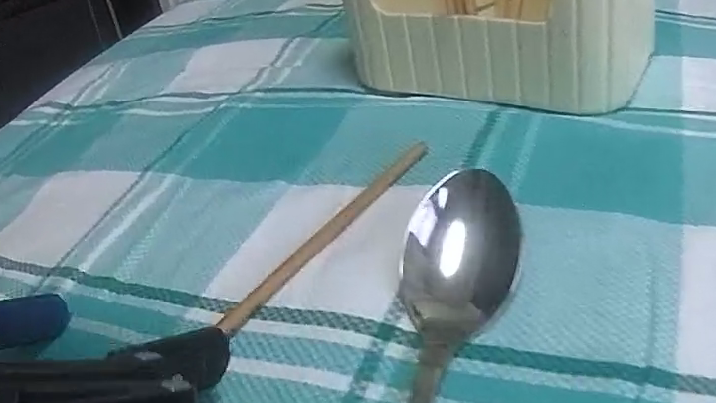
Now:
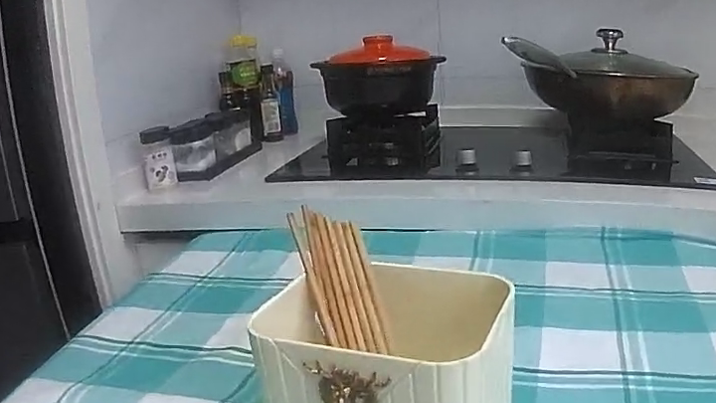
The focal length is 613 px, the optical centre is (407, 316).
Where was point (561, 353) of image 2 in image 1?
[702, 5]
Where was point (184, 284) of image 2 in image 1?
out of view
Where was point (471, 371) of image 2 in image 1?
out of view
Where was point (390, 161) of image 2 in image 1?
out of view
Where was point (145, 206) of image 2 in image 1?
out of view
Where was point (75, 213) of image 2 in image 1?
out of view
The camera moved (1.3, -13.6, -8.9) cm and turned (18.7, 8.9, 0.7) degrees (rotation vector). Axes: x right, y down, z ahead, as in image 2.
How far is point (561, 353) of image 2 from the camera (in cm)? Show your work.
In image 1: (702, 5)
Lens distortion: too large to triangulate
Depth by eye ≈ 56.4 cm
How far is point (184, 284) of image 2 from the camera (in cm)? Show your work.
In image 1: out of view, so can't triangulate
Depth by eye ≈ 75.8 cm
